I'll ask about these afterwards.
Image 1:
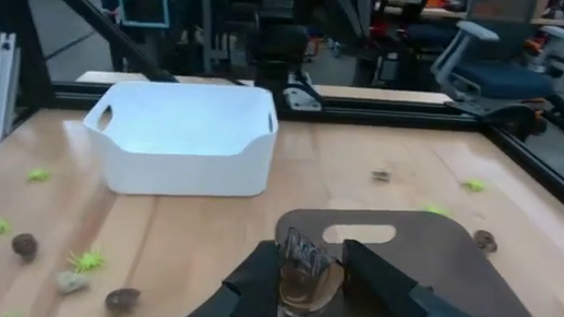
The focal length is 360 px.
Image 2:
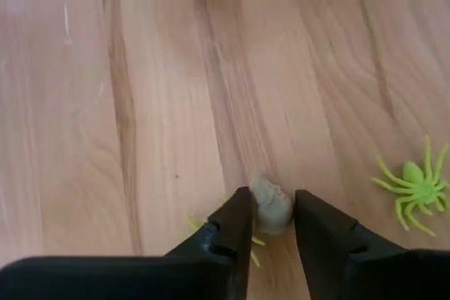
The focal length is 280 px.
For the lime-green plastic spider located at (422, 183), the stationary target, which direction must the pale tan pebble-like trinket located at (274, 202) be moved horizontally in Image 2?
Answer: right
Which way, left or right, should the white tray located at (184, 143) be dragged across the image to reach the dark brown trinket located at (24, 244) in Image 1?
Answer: left
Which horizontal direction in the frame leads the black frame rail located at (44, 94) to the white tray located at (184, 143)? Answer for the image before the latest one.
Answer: right
